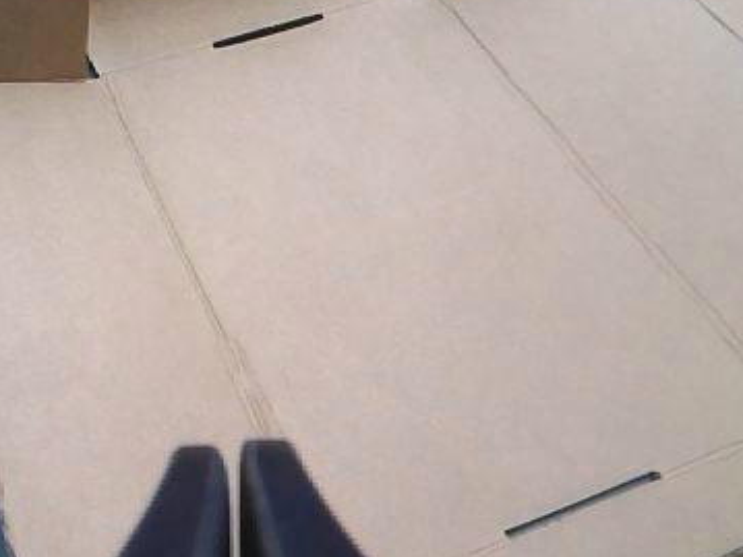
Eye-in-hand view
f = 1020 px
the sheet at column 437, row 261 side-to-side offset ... 8.9 centimeters to the right
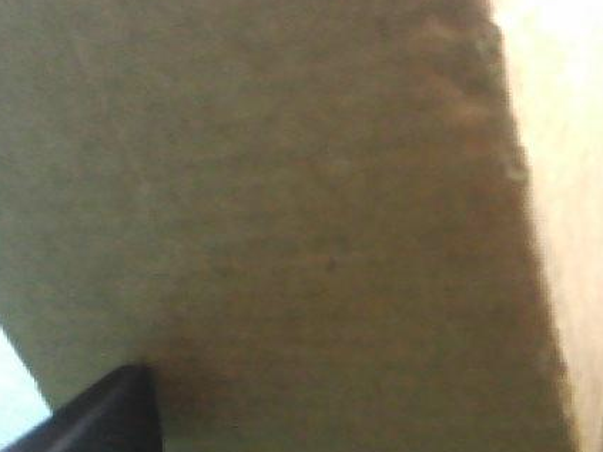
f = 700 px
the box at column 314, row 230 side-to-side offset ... 1.2 centimeters to the left
